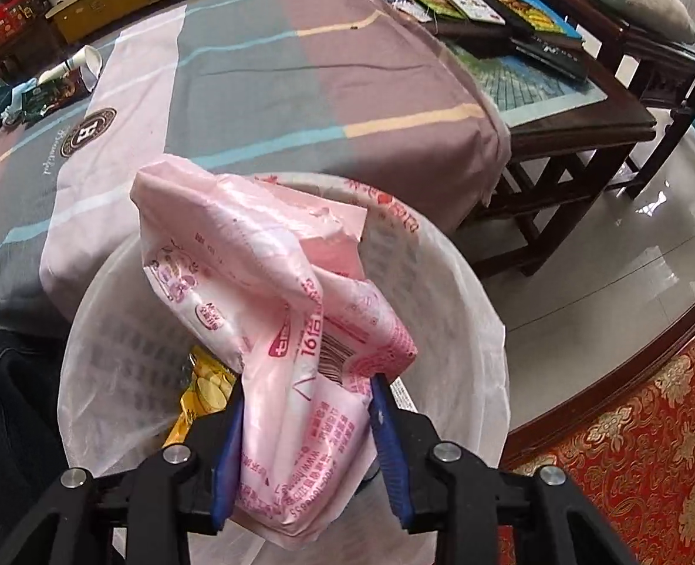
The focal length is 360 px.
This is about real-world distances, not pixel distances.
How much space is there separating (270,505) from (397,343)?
6.3 centimetres

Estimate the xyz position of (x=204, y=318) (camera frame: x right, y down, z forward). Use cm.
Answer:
(-4.7, 1.2, 11.3)

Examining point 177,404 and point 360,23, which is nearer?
point 177,404

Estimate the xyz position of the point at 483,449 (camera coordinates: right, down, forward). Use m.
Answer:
(0.073, 0.085, 0.165)

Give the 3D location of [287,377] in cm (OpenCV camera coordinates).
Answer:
(-1.7, 2.7, 9.9)

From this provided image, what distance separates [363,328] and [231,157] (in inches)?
8.81

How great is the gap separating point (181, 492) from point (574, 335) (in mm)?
811

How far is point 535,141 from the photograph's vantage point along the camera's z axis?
11.66 inches

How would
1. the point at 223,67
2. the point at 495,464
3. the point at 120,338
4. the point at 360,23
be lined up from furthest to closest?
the point at 360,23 > the point at 223,67 > the point at 120,338 > the point at 495,464

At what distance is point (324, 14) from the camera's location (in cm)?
38.6

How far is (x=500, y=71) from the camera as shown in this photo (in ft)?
1.091

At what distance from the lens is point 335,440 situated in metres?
0.100

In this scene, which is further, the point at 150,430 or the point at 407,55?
the point at 407,55

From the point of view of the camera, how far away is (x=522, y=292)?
71.6 cm

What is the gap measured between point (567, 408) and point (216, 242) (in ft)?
2.108

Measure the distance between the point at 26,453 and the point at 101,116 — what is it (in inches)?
14.68

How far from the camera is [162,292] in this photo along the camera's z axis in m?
0.117

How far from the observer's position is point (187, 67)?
0.345 metres

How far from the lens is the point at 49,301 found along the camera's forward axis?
0.799 feet

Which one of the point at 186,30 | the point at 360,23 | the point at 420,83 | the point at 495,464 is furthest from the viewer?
the point at 186,30

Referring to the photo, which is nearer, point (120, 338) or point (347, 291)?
point (347, 291)

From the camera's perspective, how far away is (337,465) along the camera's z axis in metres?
0.098

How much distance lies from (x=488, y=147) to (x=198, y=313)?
270 mm
